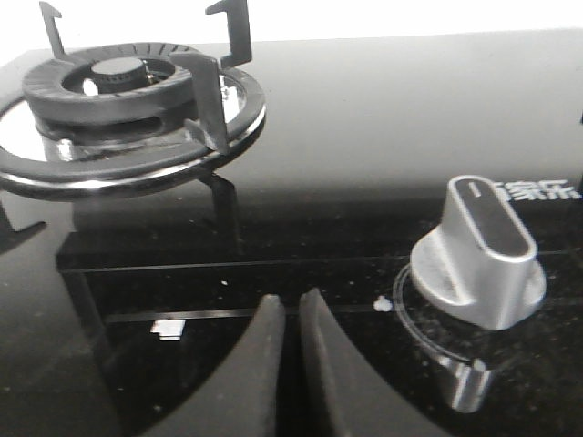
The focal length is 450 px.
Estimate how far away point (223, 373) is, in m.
0.07
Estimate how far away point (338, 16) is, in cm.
54.7
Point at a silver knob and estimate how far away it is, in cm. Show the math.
Location: (480, 251)
Opposite edges: (455, 317), (513, 209)
Span in the image = sqrt((513 - 455)**2 + (317 - 209)**2) = 123 px
Physical span ~ 3.8 cm
Distance from the camera = focal length * physical span / span in the image = 450 * 3.8 / 123 = 13.9 cm
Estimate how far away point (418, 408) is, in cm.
12.9
